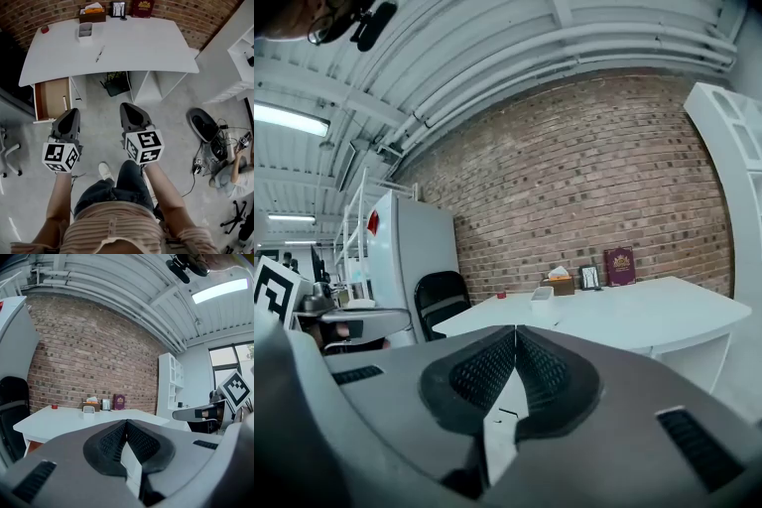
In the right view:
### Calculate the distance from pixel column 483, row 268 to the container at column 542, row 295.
626 millimetres

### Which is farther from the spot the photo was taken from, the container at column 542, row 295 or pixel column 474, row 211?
Pixel column 474, row 211

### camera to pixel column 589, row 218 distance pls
867 millimetres

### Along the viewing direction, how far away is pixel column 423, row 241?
998 millimetres

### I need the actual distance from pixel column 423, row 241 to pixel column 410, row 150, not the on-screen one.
1881 millimetres

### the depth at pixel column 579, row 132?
841 millimetres

